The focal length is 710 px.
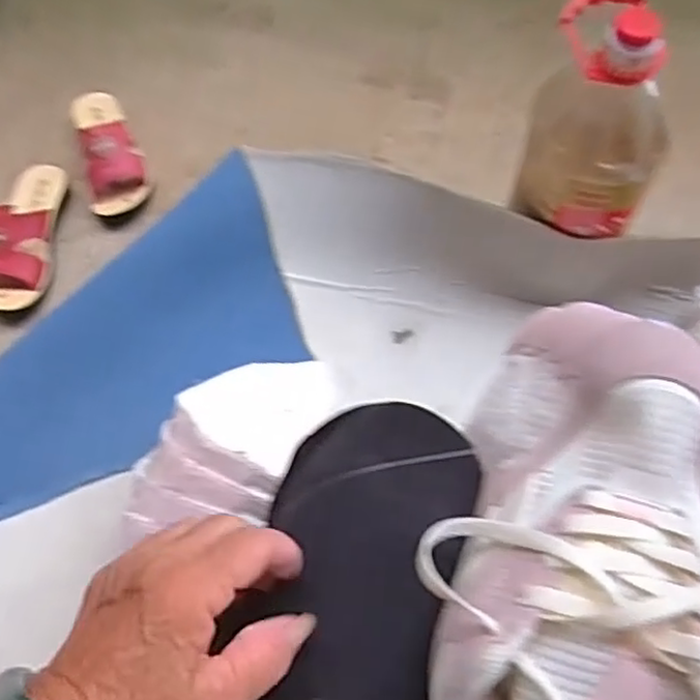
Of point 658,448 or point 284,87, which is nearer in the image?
point 658,448

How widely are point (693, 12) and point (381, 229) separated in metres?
0.846

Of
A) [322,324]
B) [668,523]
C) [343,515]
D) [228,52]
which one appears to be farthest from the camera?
[228,52]

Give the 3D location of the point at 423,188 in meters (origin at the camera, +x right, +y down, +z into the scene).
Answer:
(0.089, -0.195, 0.859)

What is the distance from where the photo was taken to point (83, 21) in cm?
117.8

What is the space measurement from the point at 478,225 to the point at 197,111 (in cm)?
51.2

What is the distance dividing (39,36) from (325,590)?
1.141 m

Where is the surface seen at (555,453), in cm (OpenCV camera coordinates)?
(10.0, 5.0, 33.7)

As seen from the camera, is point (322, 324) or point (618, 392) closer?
point (618, 392)

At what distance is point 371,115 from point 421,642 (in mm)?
906

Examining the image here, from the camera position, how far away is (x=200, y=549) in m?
0.286

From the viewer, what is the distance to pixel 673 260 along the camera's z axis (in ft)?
2.835

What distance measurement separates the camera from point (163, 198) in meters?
1.012

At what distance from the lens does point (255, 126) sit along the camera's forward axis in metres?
1.092

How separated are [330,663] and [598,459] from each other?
152mm

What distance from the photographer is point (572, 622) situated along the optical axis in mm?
279

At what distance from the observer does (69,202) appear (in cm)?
99.3

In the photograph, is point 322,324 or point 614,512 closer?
point 614,512

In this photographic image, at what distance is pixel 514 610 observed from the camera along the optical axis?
28.2 cm

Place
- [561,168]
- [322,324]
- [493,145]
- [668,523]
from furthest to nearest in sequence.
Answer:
[493,145]
[322,324]
[561,168]
[668,523]

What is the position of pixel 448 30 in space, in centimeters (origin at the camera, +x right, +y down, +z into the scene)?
(16.1, -51.7, 115.0)

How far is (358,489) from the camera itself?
1.130ft

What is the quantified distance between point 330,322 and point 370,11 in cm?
59.0
